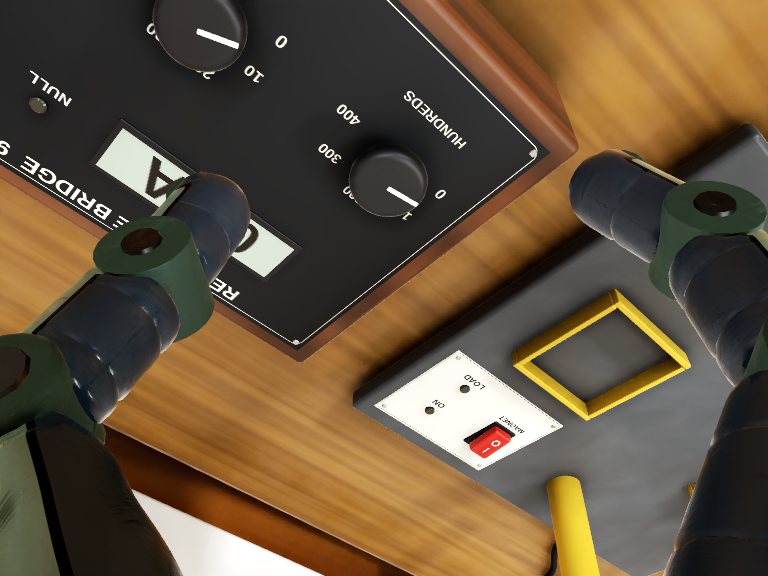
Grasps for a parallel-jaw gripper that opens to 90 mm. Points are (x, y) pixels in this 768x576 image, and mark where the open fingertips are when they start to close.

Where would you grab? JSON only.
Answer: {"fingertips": [[472, 426], [506, 449]]}

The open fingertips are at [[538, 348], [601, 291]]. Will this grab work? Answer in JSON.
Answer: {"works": false, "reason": "too_narrow"}

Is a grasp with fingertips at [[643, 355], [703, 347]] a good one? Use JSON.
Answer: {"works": true}

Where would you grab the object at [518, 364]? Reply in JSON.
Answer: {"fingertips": [[548, 314], [584, 330]]}

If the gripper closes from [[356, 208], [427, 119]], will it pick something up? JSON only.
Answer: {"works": true}

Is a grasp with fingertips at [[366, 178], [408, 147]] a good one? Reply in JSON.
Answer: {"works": false, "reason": "too_narrow"}

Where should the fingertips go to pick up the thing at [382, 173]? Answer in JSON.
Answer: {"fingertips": [[323, 161], [454, 168]]}

